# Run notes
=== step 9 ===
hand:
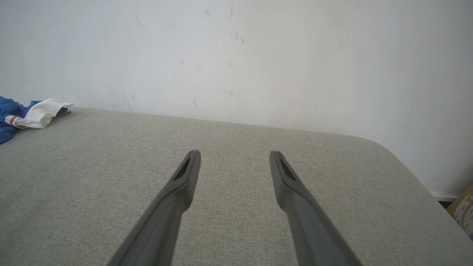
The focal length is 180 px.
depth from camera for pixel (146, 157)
Roughly 33.2 centimetres.
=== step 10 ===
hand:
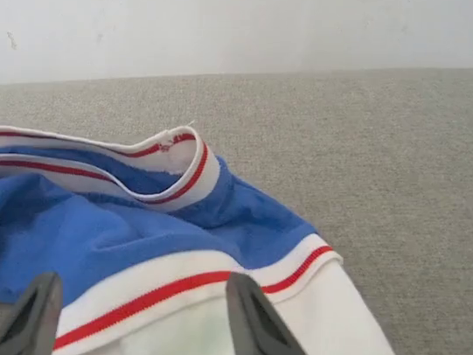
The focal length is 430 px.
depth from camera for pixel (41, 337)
About 7.9 centimetres.
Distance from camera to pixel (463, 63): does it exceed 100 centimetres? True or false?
false
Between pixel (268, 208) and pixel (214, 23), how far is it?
I get 35.0 centimetres.
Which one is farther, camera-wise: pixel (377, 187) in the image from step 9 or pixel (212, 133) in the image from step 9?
It would be pixel (212, 133) in the image from step 9.
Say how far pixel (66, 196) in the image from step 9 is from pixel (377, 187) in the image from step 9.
roughly 49.1 centimetres
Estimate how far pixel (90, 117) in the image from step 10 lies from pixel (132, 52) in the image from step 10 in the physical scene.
Looks like 22.2 centimetres.
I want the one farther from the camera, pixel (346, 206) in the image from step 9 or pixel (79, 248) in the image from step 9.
It would be pixel (346, 206) in the image from step 9.
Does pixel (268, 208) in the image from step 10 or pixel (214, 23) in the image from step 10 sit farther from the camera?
It's pixel (214, 23) in the image from step 10.
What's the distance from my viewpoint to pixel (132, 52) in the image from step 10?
Close to 51.7 centimetres.
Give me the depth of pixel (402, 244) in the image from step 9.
Its depth is about 22.5 centimetres.
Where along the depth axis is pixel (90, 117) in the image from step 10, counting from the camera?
Estimated at 31.7 centimetres.
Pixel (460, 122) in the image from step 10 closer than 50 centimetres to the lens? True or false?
true
